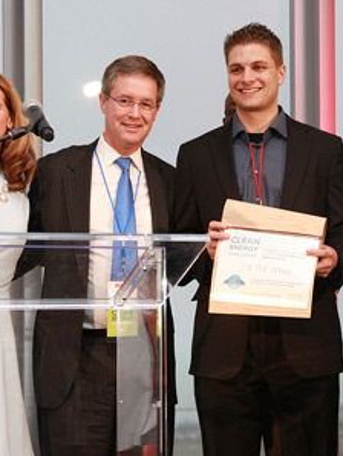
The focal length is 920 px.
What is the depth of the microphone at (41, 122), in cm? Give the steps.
Edge pixels: (29, 103), (49, 142)
Physical size across the line of sight ≈ 12.3 cm
Size in pixels = √((49 - 29)² + (142 - 103)²) = 44 px
Depth = focal length · physical size / size in pixels = 920 · 12.3 / 44 = 257.2 cm
